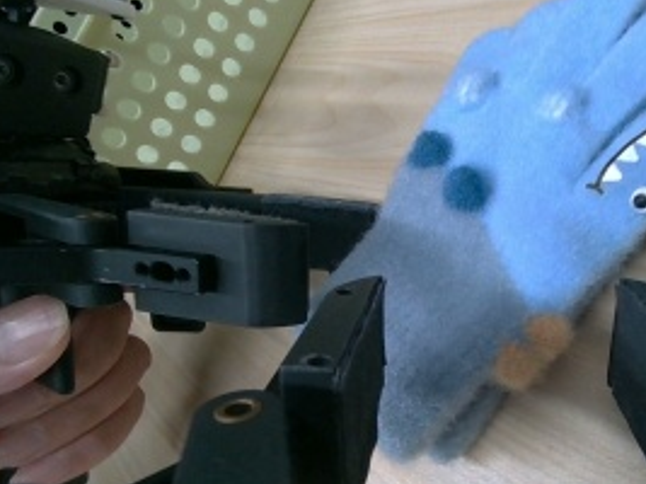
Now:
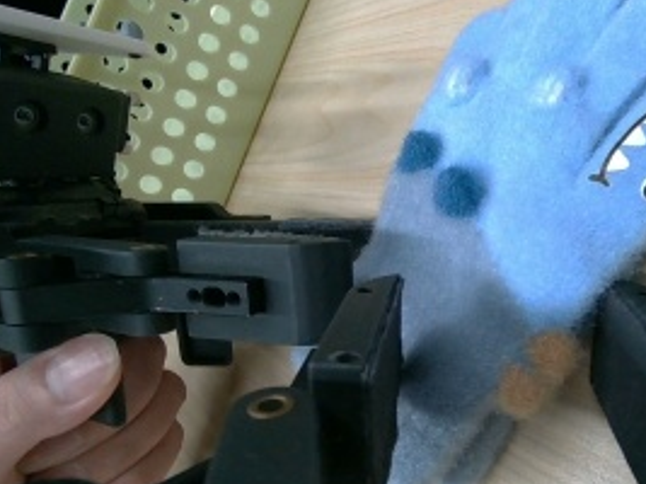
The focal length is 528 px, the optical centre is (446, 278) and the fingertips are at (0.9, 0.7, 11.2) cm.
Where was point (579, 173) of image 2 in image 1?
[577, 180]
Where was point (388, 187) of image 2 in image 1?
[396, 179]
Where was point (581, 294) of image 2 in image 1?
[575, 283]
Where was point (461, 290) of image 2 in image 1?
[463, 275]
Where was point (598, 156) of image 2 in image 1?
[595, 167]
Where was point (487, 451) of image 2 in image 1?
[476, 422]
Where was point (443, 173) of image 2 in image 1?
[455, 170]
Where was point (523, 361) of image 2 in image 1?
[521, 338]
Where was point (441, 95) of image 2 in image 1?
[452, 101]
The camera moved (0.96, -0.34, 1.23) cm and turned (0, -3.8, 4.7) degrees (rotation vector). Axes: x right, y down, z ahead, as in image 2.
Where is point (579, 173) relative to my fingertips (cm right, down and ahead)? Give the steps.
In image 1: (577, 180)
Lens distortion: small
Without the rotation = (577, 180) rotated by (0, 3.8, -4.7) degrees = (606, 166)
Disparity in x = 606 - 579 = 27 px
Pixels from centre = 606 - 446 = 160 px
Depth = (focal length × move right - pixels from centre × move ahead) / disparity = (528 × 0.96 - 160 × 1.23) / 27 = (506.88 - 196.8) / 27 = 310.08 / 27 = 11.5 cm
Right of the camera = (x - centre x) × depth / focal length = (579 - 446) × 11.5 / 528 = 2.9 cm
Down from the camera = (y - centre y) × depth / focal length = (173 - 278) × 11.5 / 528 = -2.3 cm
From the fingertips = (right, down, depth) - fingertips = (2.9, -2.3, 11.5) - (0.9, 0.7, 11.2) = (2.0, -3.0, 0.3) cm
Is that point where the fingertips would close? no
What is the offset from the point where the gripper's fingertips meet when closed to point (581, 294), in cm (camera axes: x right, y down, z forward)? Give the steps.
In image 1: (575, 283)
Lens distortion: small
Without the rotation = (575, 283) rotated by (0, 3.8, -4.7) degrees = (613, 271)
Disparity in x = 613 - 581 = 32 px
Pixels from centre = 613 - 446 = 167 px
Depth = (focal length × move right - pixels from centre × move ahead) / disparity = (528 × 0.96 - 167 × 1.23) / 32 = (506.88 - 205.41) / 32 = 301.47 / 32 = 9.4 cm
Right of the camera = (x - centre x) × depth / focal length = (581 - 446) × 9.4 / 528 = 2.4 cm
Down from the camera = (y - centre y) × depth / focal length = (294 - 278) × 9.4 / 528 = 0.3 cm
From the fingertips = (right, down, depth) - fingertips = (2.4, 0.3, 9.4) - (0.9, 0.7, 11.2) = (1.5, -0.4, -1.8) cm
Is that point where the fingertips would close? yes
